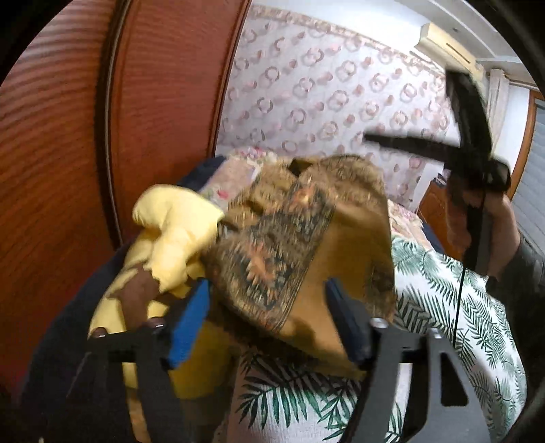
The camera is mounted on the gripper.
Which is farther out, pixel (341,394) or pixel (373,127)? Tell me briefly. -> Pixel (373,127) sits farther back.
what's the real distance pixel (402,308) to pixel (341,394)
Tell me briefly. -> Somewhere around 148 mm.
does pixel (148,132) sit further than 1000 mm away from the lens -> No.
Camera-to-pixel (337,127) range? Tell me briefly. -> Its depth is about 1699 mm.
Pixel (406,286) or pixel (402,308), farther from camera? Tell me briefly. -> Pixel (406,286) sits farther back.
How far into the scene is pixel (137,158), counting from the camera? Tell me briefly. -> 524 mm, roughly.
